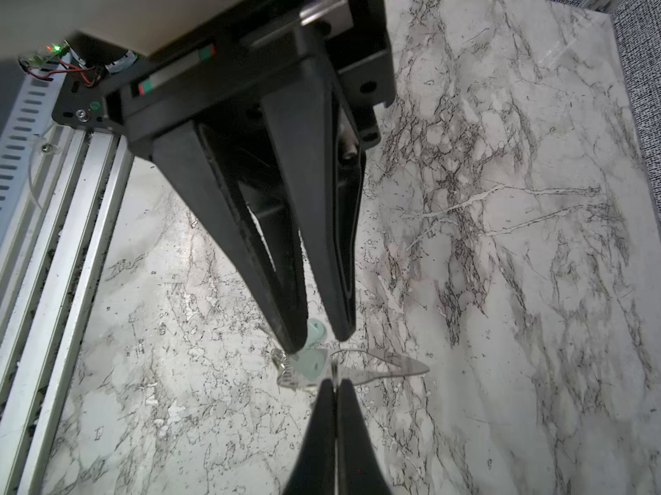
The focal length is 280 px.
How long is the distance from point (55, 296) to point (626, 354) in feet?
2.12

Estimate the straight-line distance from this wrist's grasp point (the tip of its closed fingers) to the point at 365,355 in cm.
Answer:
22.0

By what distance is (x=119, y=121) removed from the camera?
9.4 cm

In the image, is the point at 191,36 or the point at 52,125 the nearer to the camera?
the point at 191,36

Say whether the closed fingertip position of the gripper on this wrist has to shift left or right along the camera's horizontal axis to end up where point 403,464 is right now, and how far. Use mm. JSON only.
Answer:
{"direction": "right", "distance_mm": 73}

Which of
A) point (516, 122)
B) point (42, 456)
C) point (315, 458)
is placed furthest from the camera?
point (516, 122)

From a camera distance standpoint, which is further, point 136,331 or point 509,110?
point 509,110

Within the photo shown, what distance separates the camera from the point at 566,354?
1.078 feet

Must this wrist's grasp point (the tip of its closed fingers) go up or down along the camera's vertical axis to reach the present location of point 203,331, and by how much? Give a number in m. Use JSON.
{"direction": "down", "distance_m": 0.033}

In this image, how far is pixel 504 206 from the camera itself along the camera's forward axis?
362 mm

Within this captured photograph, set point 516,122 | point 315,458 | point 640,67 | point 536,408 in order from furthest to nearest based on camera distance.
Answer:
point 640,67, point 516,122, point 536,408, point 315,458

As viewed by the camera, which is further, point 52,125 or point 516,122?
point 516,122

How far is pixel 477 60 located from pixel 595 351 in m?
0.41

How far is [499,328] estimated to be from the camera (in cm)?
32.7

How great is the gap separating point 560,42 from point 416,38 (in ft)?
0.84

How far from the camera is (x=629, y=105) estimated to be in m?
0.43

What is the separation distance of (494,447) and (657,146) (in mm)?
501

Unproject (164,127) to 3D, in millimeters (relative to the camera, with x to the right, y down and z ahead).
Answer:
(-51, -35, 85)

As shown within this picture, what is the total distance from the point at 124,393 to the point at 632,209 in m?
0.66

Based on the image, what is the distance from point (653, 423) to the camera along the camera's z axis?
0.32m

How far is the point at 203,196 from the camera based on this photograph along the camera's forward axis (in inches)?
3.44

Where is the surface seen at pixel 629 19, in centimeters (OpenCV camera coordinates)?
(53.4, -38.1, 46.5)

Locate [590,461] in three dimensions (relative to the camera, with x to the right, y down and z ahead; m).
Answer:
(0.287, 0.220, 0.306)

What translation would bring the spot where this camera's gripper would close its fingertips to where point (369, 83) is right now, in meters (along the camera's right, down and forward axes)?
(0.013, -0.106, 0.008)

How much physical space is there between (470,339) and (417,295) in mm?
78

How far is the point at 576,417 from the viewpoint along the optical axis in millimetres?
314

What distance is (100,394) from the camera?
27.1 cm
